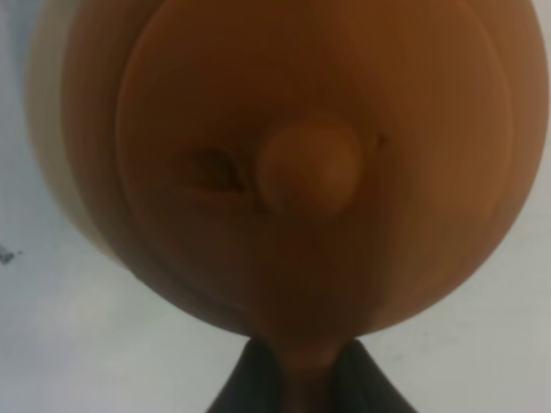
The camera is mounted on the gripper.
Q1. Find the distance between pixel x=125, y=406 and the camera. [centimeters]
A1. 21.9 centimeters

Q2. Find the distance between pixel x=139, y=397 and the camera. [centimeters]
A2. 21.8 centimeters

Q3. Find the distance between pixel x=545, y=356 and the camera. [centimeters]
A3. 21.3 centimeters

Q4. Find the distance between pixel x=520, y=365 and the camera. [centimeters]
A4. 21.4 centimeters

